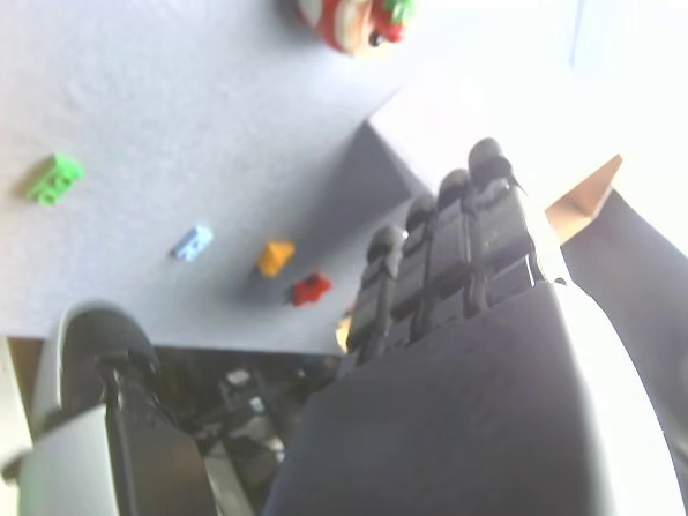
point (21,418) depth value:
51 centimeters
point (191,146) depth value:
29 centimeters
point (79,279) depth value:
33 centimeters
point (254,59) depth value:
26 centimeters
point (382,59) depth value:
31 centimeters
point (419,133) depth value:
32 centimeters
